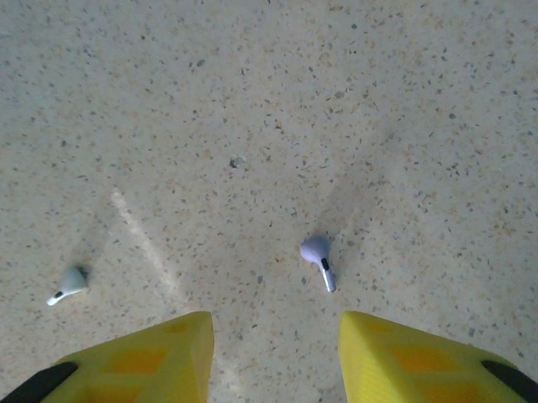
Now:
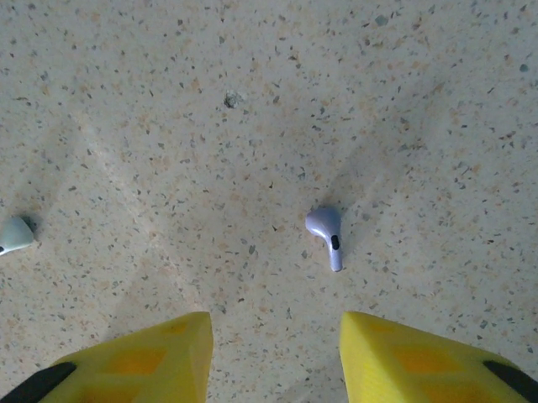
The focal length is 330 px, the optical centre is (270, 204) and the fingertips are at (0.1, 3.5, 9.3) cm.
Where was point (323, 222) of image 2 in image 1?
[313, 248]
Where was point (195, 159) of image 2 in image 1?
[210, 209]
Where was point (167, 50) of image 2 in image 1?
[186, 131]
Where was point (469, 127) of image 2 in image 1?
[420, 163]
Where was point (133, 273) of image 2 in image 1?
[163, 309]
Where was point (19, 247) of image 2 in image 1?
[73, 292]
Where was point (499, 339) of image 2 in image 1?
[489, 345]
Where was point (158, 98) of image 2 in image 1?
[180, 166]
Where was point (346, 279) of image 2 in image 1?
[342, 299]
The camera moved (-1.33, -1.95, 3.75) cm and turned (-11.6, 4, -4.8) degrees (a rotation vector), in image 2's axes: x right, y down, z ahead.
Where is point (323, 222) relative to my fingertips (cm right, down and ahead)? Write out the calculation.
Same point in image 1: (313, 248)
Lens distortion: small
With the camera's turn undone = (313, 248) rotated by (11.6, -4, 4.8) degrees = (288, 183)
Disparity in y = 183 − 222 = -39 px
Pixels from centre = 183 − 204 = -21 px
Depth = (focal length × move down − pixels from centre × move ahead) / disparity = (330 × (-1.95) − (-21) × 3.75) / (-39) = (-643.5 − (-78.75)) / (-39) = -564.75 / (-39) = 14.5 cm
Right of the camera = (x − centre x) × depth / focal length = (323 − 270) × 14.5 / 330 = 2.3 cm
Down from the camera = (y − centre y) × depth / focal length = (222 − 204) × 14.5 / 330 = 0.8 cm
Offset = (right, down, depth) − fingertips = (2.3, 0.8, 14.5) − (0.1, 3.5, 9.3) = (2.2, -2.7, 5.2) cm
Between the fingers? no
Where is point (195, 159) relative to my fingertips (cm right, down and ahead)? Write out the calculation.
Same point in image 1: (210, 209)
Lens distortion: small
With the camera's turn undone = (210, 209) rotated by (11.6, -4, 4.8) degrees = (187, 135)
Disparity in y = 135 − 159 = -24 px
Pixels from centre = 135 − 204 = -69 px
Depth = (focal length × move down − pixels from centre × move ahead) / disparity = (330 × (-1.95) − (-69) × 3.75) / (-24) = (-643.5 − (-258.75)) / (-24) = -384.75 / (-24) = 16.0 cm
Right of the camera = (x − centre x) × depth / focal length = (195 − 270) × 16.0 / 330 = -3.6 cm
Down from the camera = (y − centre y) × depth / focal length = (159 − 204) × 16.0 / 330 = -2.2 cm
Offset = (right, down, depth) − fingertips = (-3.6, -2.2, 16.0) − (0.1, 3.5, 9.3) = (-3.7, -5.7, 6.7) cm
Between the fingers? no
